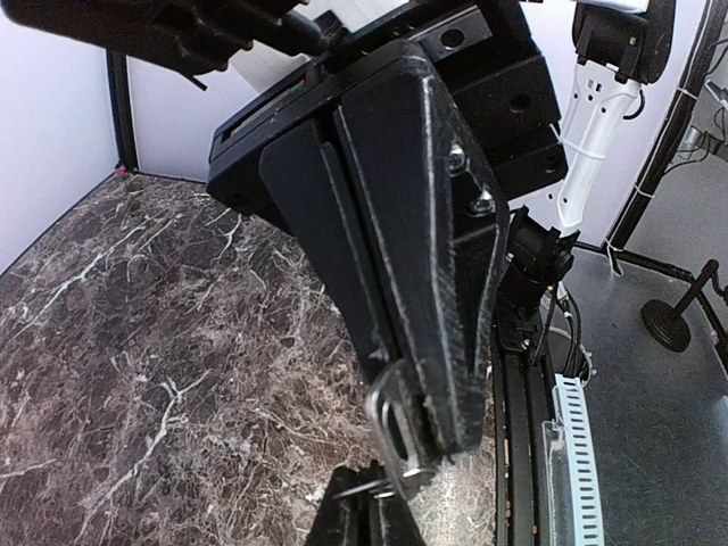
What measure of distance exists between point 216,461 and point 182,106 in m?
0.63

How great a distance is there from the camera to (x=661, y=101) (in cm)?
47.2

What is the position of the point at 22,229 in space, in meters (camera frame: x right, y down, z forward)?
(-0.549, -0.075, 0.477)

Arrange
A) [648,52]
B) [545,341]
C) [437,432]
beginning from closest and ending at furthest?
[437,432] → [648,52] → [545,341]

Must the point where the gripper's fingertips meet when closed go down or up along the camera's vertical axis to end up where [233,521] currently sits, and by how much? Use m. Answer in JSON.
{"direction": "down", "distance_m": 0.156}

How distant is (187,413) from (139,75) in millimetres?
648

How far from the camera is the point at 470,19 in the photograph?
0.08 metres

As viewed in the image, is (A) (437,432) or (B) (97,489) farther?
(B) (97,489)

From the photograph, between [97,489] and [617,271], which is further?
[617,271]

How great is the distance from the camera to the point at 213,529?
0.27m

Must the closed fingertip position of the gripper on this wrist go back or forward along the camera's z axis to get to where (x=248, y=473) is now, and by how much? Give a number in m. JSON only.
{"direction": "forward", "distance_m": 0.220}

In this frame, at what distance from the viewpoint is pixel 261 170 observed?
9.1cm

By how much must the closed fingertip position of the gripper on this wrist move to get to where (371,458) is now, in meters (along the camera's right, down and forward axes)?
(0.013, 0.119, 0.248)

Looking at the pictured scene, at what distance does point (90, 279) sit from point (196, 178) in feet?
1.20

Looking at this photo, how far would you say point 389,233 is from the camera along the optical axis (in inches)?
2.90

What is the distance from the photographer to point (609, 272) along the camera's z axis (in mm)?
622

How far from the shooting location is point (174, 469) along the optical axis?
0.30 meters

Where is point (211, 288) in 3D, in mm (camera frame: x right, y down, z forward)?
(-184, 17, 475)

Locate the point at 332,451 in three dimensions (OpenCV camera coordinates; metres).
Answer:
(-0.021, 0.166, 0.342)

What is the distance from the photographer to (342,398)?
0.39 metres

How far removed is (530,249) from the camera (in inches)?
16.94

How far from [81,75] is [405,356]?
76.9 centimetres

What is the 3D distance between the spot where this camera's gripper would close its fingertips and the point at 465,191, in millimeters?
79

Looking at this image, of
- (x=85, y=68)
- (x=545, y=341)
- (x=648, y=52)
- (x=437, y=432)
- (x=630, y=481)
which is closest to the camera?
(x=437, y=432)

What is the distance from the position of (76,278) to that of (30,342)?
120 mm

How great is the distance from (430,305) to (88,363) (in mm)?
438

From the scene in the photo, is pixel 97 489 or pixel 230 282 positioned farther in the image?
pixel 230 282
